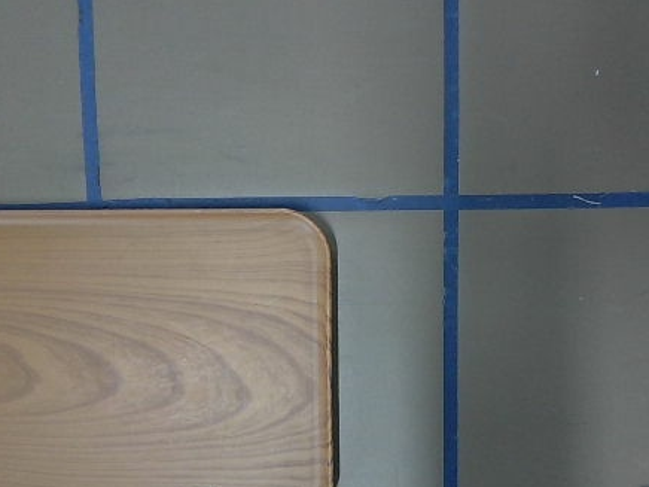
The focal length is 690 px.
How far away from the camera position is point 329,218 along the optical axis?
1.547ft

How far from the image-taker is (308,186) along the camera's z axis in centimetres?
47.2

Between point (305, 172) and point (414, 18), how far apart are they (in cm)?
12.4

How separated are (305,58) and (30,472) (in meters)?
0.349

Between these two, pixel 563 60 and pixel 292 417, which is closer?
pixel 563 60

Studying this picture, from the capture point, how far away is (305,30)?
18.32 inches

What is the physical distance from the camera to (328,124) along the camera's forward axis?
468mm

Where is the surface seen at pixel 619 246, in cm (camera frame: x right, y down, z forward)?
(19.9, 0.2, 45.5)

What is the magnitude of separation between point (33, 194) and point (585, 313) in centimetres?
38.7

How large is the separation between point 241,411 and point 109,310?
116 millimetres

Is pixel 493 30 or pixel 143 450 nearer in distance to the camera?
pixel 493 30

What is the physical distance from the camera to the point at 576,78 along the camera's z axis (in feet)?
1.479

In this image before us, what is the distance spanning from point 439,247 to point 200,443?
0.216 meters

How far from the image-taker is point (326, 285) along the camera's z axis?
47.1 cm

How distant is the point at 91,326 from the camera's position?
19.29 inches

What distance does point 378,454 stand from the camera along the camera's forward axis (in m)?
0.478

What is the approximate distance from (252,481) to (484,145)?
283 millimetres

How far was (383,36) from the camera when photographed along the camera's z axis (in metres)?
0.461

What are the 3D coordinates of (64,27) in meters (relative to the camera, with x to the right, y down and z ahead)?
(-0.174, -0.145, 0.480)

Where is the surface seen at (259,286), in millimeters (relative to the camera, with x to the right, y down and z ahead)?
(-44, 30, 477)
